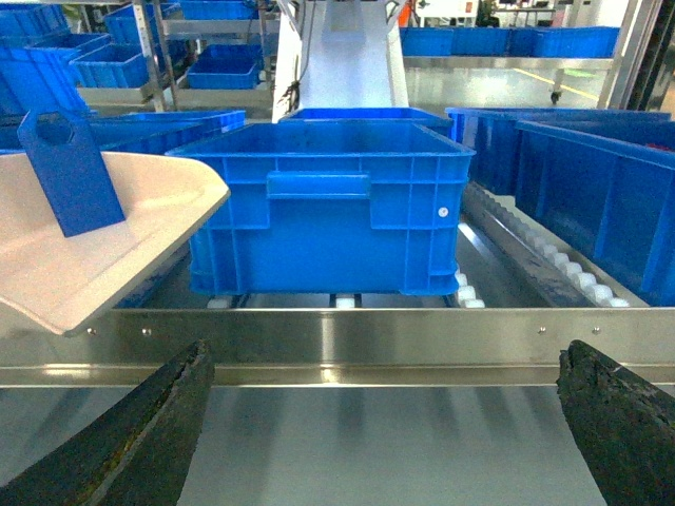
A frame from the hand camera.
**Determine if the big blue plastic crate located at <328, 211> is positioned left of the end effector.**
Yes

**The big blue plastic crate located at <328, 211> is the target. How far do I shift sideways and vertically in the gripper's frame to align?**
Left: 3.3cm; down: 11.2cm

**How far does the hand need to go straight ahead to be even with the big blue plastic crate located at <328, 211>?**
34.4cm

